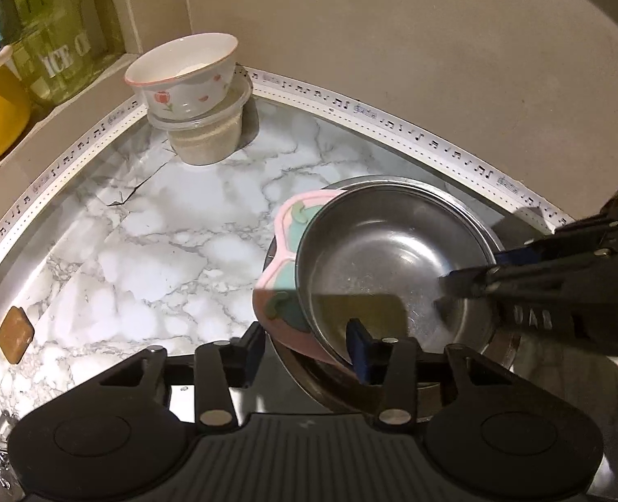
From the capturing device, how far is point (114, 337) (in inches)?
8.61

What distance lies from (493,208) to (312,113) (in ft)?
0.649

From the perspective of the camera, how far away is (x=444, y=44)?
6.99 inches

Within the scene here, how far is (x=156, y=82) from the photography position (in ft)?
0.660

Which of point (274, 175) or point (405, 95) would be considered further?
point (274, 175)

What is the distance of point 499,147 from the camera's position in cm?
21.6

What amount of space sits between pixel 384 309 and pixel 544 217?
0.642 feet

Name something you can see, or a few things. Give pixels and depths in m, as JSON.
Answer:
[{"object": "white ceramic bowl", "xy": [185, 81], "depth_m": 0.210}, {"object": "pink plate", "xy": [287, 244], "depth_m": 0.166}, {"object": "white edge strip", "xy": [391, 124], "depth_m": 0.267}, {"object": "countertop", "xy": [146, 244], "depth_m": 0.266}, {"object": "bare silver steel bowl", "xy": [385, 265], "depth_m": 0.187}]

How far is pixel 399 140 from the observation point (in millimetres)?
266

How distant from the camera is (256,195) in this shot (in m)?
0.299

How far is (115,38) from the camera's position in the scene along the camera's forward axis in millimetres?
237

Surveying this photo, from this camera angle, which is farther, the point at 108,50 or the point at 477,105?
the point at 108,50

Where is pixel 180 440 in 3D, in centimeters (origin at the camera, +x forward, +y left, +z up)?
(5.0, 2.7, -3.9)

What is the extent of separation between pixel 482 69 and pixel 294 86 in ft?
0.625

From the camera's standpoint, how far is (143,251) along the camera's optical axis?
10.31 inches

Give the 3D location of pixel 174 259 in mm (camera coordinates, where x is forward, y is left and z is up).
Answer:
(259, 122, -7)

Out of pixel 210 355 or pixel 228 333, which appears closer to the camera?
pixel 210 355

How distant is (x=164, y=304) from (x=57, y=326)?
0.126 metres
